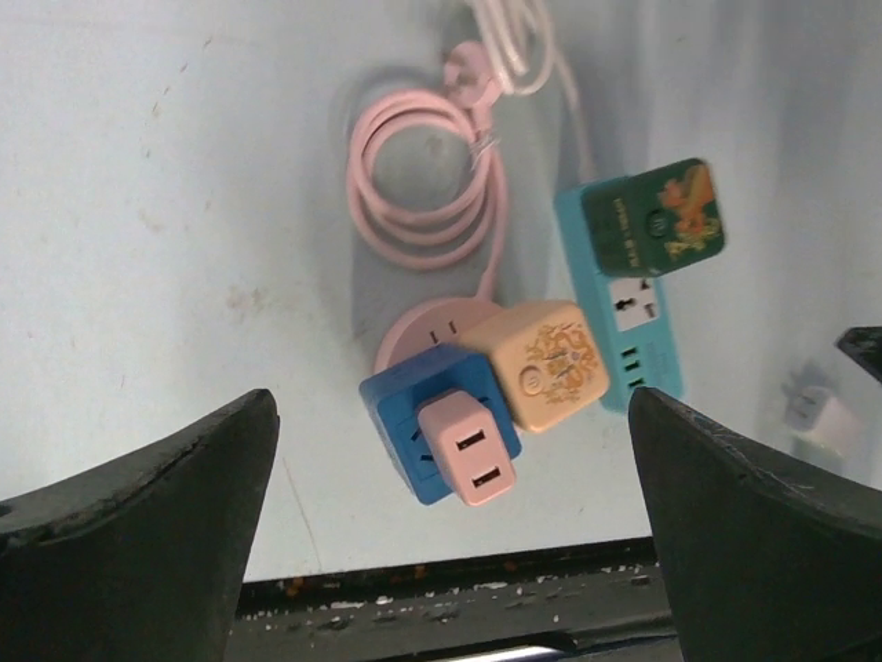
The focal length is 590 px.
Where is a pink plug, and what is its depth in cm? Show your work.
Pixel: (456, 421)
Opposite edges: (445, 395), (490, 498)
Apparent span = sqrt((490 - 445)^2 + (498 - 395)^2) = 112 px
Actual span ≈ 4.8 cm
Distance = focal length * actual span / apparent span = 590 * 4.8 / 112 = 25.3 cm
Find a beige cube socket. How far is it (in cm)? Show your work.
Pixel: (538, 345)
Opposite edges: (509, 309), (571, 414)
Apparent span = sqrt((571 - 509)^2 + (414 - 309)^2) = 122 px
Actual span ≈ 6.6 cm
Distance = focal length * actual span / apparent span = 590 * 6.6 / 122 = 31.9 cm
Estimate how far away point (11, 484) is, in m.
0.304
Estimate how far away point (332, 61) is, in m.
0.344
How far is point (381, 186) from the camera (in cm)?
35.9
